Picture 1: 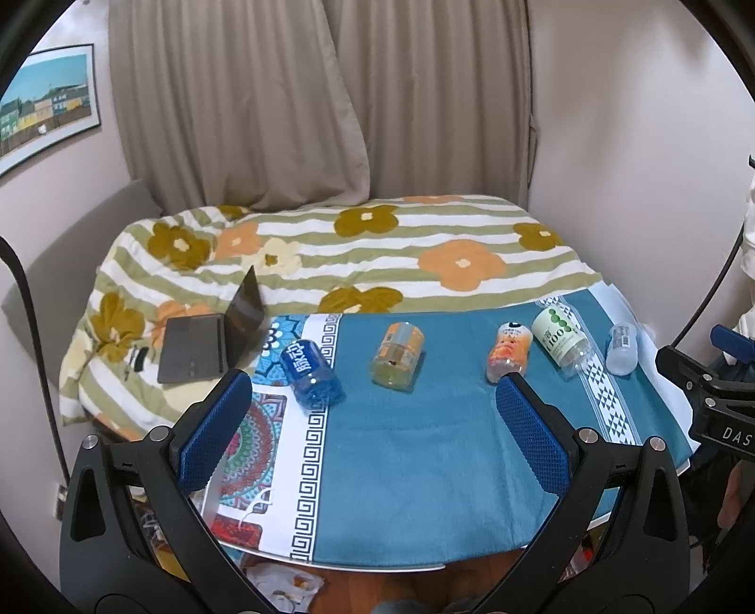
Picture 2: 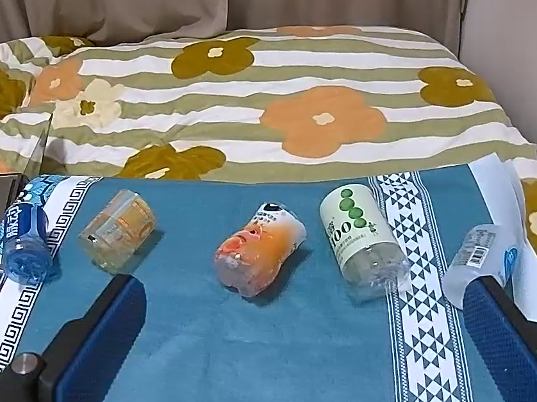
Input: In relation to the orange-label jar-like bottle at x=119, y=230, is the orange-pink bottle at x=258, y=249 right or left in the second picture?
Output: right
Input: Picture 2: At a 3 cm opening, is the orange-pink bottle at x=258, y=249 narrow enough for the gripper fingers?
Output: no
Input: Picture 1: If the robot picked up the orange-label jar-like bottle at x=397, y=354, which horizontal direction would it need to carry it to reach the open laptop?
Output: left
